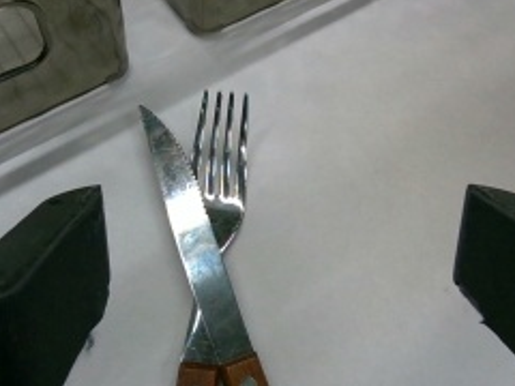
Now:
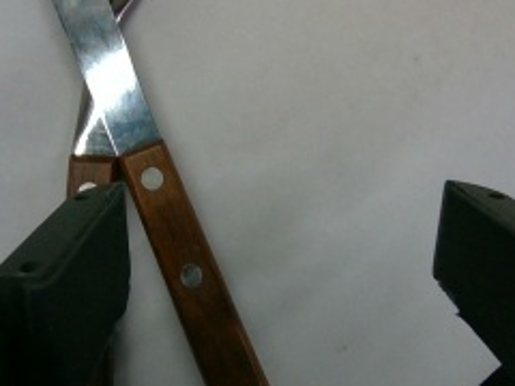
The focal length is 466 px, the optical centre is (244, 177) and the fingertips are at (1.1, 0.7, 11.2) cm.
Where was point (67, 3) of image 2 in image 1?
[186, 240]
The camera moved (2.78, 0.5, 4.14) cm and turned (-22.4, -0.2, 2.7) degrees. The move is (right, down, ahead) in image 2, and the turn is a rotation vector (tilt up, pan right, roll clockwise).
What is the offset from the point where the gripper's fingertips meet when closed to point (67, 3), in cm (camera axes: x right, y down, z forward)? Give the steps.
Same point in image 1: (186, 240)
Lens distortion: small
Corrected for the turn = (186, 240) rotated by (22.4, 0.2, -2.7) degrees = (185, 58)
Shift in x = 185 - 67 = 118 px
Pixels from centre = 185 - 244 = -59 px
Depth = (focal length * move right - pixels from centre * move ahead) / shift = (466 * 2.78 - (-59) * 4.14) / 118 = (1295.48 - (-244.26)) / 118 = 1539.74 / 118 = 13.0 cm
Right of the camera = (x - centre x) * depth / focal length = (67 - 244) * 13.0 / 466 = -4.9 cm
Down from the camera = (y - centre y) * depth / focal length = (3 - 177) * 13.0 / 466 = -4.9 cm
Offset = (right, down, depth) - fingertips = (-4.9, -4.9, 13.0) - (1.1, 0.7, 11.2) = (-6.0, -5.6, 1.8) cm
Would the fingertips close on that exact spot? no
